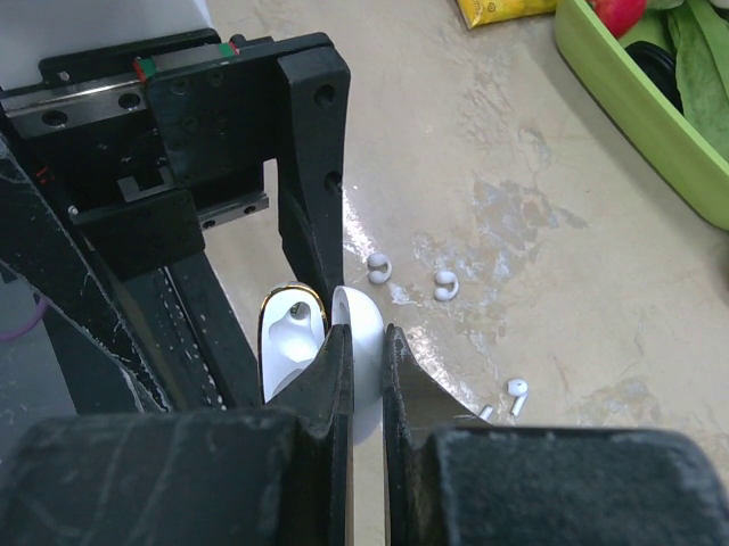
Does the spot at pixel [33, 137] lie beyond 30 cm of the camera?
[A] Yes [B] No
B
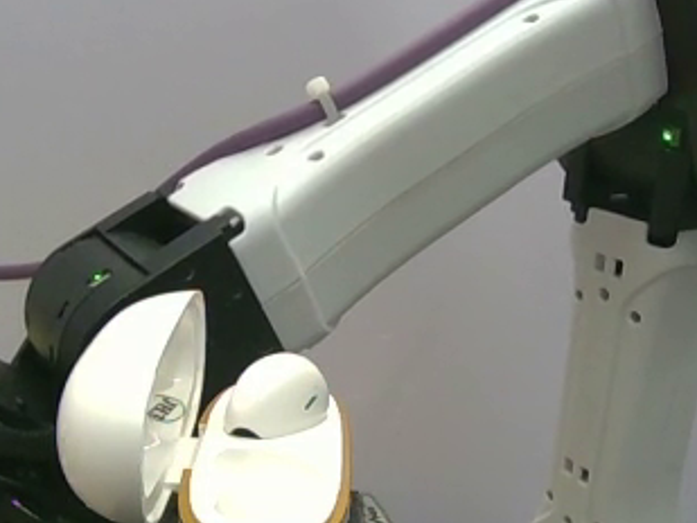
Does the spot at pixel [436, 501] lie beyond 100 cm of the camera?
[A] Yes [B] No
B
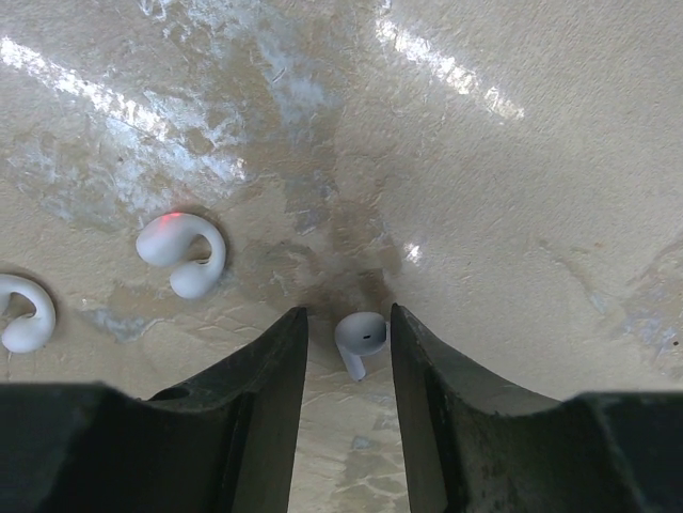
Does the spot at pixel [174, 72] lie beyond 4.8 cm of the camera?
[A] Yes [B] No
A
